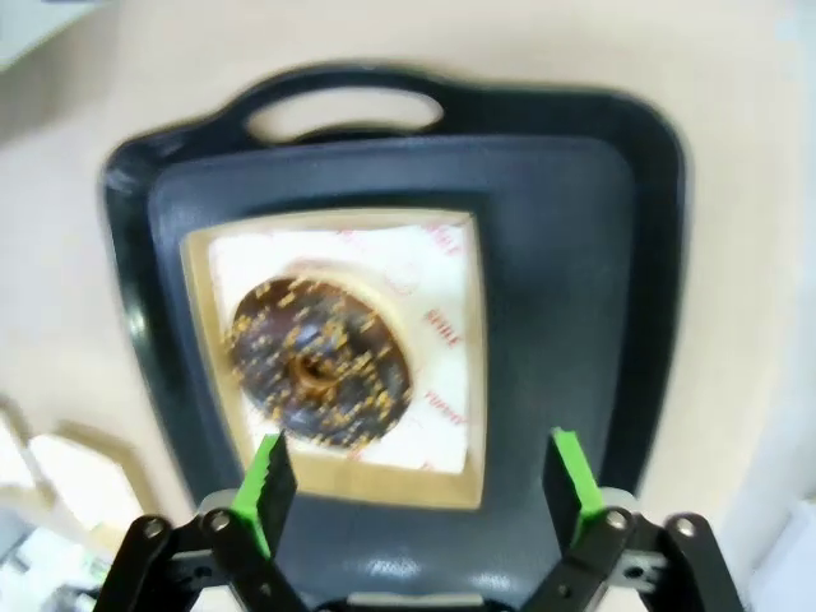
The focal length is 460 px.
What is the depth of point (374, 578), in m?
0.311
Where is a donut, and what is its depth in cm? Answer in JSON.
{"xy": [319, 360], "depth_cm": 20.2}
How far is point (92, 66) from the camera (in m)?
0.208
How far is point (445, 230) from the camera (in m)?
0.193
